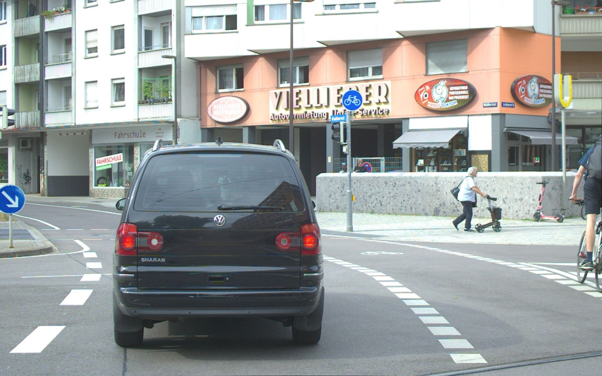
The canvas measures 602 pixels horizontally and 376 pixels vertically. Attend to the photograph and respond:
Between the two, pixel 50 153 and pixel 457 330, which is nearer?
pixel 457 330

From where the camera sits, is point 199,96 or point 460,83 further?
point 199,96

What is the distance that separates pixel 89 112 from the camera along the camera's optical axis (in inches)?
2372

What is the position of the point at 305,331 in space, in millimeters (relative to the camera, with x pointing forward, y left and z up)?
(8592, -49, -1172)

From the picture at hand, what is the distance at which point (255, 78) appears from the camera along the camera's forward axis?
52.2 metres

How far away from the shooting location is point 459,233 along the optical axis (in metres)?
28.1

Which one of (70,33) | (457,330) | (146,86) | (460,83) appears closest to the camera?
(457,330)

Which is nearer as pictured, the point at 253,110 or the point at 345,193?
the point at 345,193

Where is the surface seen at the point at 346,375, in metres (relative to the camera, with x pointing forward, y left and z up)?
(8.00, -0.35, -1.42)

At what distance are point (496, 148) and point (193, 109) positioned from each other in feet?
58.5

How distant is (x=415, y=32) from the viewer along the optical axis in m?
43.9

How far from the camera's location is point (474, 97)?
42771 millimetres

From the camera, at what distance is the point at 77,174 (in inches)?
2503

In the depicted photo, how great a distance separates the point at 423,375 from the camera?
807 cm

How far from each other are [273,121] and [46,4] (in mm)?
21592

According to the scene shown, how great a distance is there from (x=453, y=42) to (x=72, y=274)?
30.5 m

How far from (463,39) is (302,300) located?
36.5 meters

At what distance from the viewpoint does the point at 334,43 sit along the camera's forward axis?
47725 mm

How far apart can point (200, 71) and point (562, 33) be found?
18844 millimetres

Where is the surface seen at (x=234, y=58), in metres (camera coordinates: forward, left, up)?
(53.40, 3.23, 6.21)

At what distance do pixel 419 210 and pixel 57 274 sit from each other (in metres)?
21.7

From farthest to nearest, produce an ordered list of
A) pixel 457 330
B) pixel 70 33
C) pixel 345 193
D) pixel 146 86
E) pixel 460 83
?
1. pixel 70 33
2. pixel 146 86
3. pixel 460 83
4. pixel 345 193
5. pixel 457 330

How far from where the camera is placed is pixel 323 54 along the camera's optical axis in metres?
49.0
